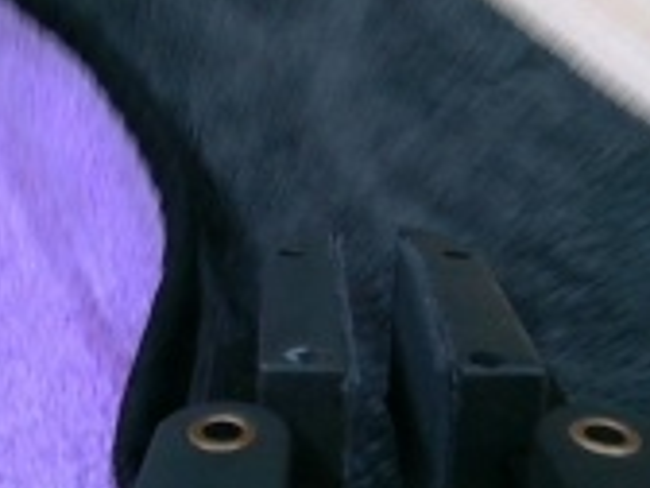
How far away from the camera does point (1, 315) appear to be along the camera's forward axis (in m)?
0.159

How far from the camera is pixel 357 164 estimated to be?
0.170 meters

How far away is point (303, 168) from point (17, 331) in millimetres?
64

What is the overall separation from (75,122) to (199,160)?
31 mm

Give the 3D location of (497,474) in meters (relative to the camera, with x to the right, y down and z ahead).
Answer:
(0.015, 0.020, 0.075)

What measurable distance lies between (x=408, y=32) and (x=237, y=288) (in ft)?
0.238

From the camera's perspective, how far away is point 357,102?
0.590ft

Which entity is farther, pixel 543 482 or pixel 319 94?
pixel 319 94

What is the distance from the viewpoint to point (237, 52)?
194 mm

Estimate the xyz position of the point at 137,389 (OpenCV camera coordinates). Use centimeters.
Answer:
(-2.9, 2.2, 12.9)

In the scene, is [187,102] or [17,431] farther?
[187,102]

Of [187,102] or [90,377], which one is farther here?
[187,102]

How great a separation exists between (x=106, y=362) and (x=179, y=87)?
0.235 ft

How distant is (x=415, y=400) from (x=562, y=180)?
81 mm

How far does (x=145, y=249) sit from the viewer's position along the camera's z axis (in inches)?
6.39

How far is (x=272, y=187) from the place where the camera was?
0.170m

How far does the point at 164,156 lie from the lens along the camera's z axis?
0.172 meters

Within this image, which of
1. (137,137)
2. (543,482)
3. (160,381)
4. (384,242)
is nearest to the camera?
(543,482)

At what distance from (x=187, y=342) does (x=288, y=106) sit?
2.49 inches

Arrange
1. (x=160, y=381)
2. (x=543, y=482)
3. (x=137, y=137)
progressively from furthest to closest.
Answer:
(x=137, y=137) → (x=160, y=381) → (x=543, y=482)

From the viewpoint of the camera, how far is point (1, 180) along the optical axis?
0.179 m

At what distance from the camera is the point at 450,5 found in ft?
0.627

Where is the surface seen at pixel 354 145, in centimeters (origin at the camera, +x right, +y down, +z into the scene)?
(0.6, -2.0, 17.3)
